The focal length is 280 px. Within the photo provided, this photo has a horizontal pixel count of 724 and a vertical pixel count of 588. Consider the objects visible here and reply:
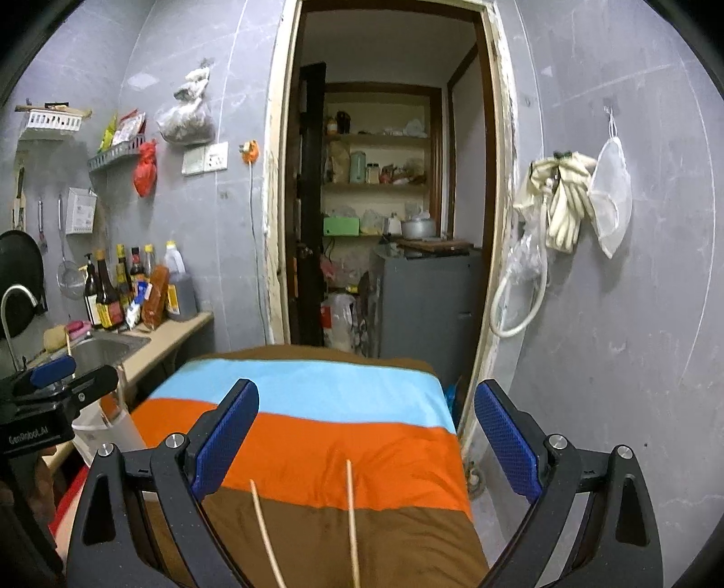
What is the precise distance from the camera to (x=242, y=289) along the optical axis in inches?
32.19

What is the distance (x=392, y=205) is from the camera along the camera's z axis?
2037 mm

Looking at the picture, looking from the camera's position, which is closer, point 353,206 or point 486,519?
point 486,519

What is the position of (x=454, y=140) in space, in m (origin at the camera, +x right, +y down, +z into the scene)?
(0.616, -1.128, 1.596)

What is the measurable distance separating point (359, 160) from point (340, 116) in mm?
399

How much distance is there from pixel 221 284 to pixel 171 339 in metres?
0.25

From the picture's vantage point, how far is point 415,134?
1.75m

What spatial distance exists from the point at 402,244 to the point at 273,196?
2.821 feet

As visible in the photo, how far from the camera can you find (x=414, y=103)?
5.692 ft

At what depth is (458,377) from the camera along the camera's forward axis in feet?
4.51

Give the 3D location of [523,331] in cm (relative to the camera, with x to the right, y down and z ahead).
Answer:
(54.4, 9.0, 83.6)

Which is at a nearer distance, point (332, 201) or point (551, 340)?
point (551, 340)

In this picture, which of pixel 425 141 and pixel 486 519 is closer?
pixel 486 519

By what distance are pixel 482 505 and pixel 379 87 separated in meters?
2.58

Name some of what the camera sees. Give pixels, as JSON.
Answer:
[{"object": "holder", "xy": [113, 425]}]

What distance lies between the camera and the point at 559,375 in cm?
62.2

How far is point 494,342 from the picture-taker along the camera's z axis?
0.87 meters

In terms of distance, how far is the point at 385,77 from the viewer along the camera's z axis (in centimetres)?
156.5
